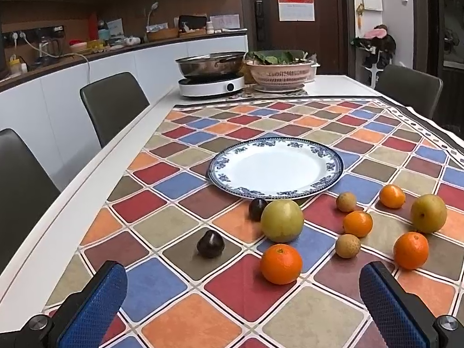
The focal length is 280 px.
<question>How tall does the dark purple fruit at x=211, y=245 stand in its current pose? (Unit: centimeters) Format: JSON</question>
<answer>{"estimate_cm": 2}</answer>
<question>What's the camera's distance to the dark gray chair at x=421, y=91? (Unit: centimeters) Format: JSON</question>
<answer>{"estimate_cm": 78}</answer>
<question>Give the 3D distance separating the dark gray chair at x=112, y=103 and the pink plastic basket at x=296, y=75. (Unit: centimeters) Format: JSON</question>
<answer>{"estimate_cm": 68}</answer>
